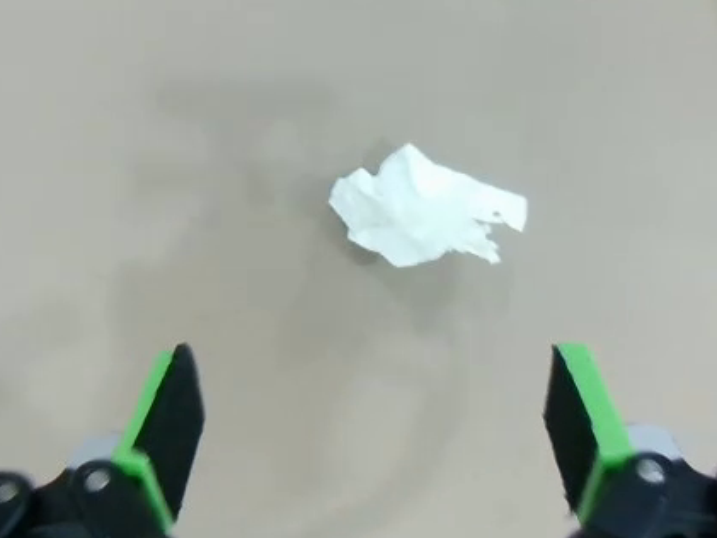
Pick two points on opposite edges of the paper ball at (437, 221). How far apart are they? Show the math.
True span ≈ 7.6 cm
Edges: (344, 177), (496, 249)
Span in the image = √((496 − 344)² + (249 − 177)²) = 168 px
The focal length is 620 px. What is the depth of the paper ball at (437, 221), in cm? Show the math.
Distance = focal length × true span ÷ span in the image = 620 × 7.6 ÷ 168 = 28.0 cm
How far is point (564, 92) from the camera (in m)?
0.323
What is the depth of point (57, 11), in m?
0.263
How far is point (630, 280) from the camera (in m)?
0.330
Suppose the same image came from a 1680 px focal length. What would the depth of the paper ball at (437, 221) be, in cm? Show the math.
Distance = focal length × true span ÷ span in the image = 1680 × 7.6 ÷ 168 = 76.0 cm
